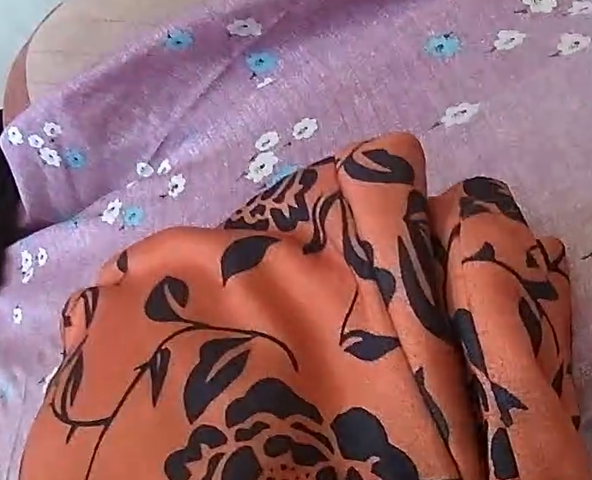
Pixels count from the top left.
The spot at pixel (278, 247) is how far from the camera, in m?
0.165 m
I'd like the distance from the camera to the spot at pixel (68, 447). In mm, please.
153 mm
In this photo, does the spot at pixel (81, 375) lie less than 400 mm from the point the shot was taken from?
Yes
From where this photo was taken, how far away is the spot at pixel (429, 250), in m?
0.131 m
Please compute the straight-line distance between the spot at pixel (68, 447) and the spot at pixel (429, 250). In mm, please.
128 mm
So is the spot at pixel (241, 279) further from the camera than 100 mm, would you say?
Yes
